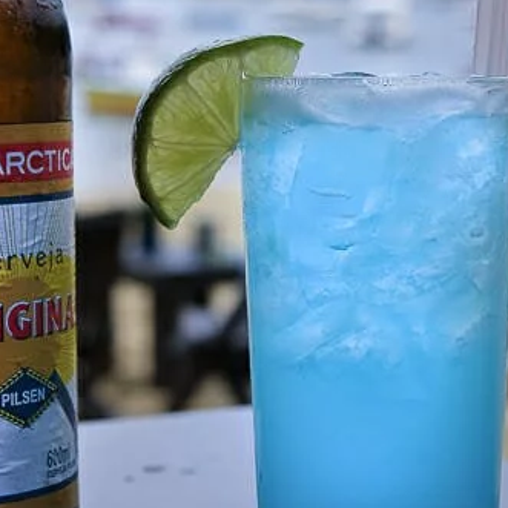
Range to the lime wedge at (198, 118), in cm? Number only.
63.7
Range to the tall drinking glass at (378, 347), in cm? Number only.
60.8
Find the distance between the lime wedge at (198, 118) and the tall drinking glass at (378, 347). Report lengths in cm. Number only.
8.1
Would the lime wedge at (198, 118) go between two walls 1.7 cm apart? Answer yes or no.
No.
